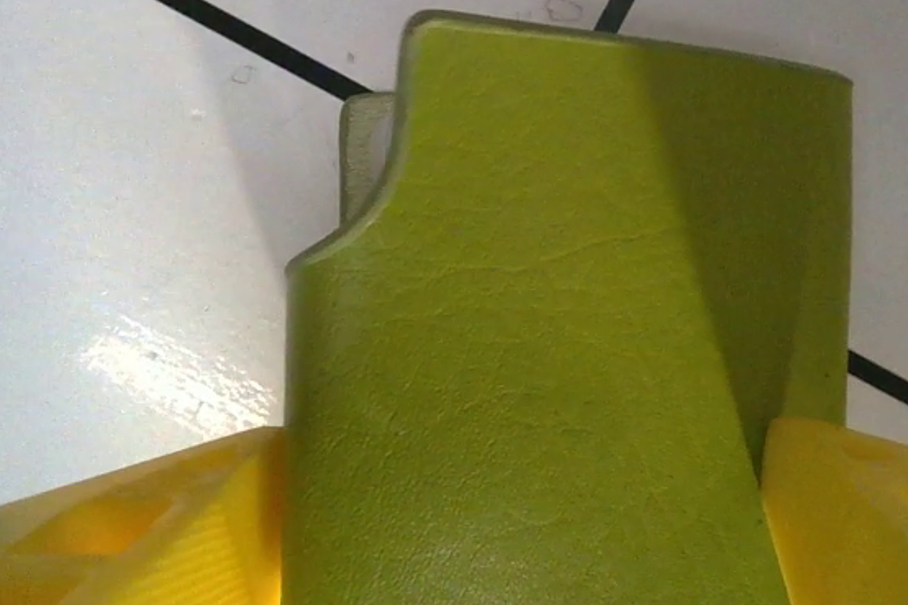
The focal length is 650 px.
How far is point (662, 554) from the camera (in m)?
0.090
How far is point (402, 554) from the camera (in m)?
0.086
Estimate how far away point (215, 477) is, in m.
0.075
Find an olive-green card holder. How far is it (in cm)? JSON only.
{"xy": [566, 345], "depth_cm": 8.9}
